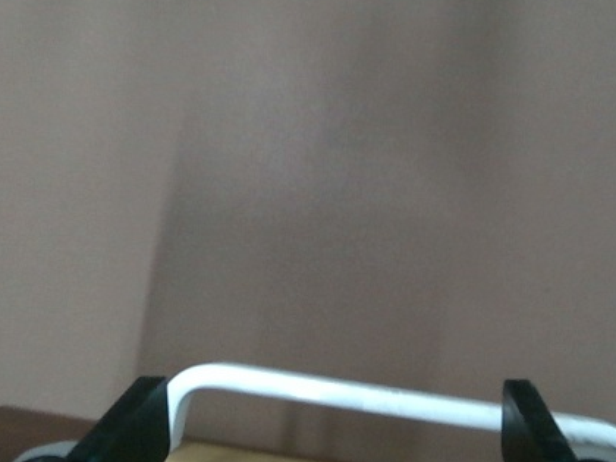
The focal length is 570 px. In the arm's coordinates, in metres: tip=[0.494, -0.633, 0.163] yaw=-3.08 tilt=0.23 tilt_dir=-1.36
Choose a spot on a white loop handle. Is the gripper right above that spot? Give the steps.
White loop handle: pixel (382, 401)
Where the gripper would land: (365, 344)
Gap right in the image ≈ 0.012 m
Gap up in the image ≈ -0.015 m
Image right, in the arm's axes = (cos(yaw), sin(yaw)) = (cos(-3.08), sin(-3.08)) = (-0.998, -0.062)
Image up, in the arm's axes = (-sin(yaw), cos(yaw)) = (0.062, -0.998)
Move = gap right · image right + gap up · image up = 0.012 · (-0.998, -0.062) + (-0.015) · (0.062, -0.998) = (-0.013, 0.014) m
Goal = tip + move = (0.494, -0.633) + (-0.013, 0.014) = (0.481, -0.619) m
Distance to move = √((-0.013)² + 0.014²) = 0.019 m
Lined up (within 0.02 m)? 0.019 < 0.02, so yes
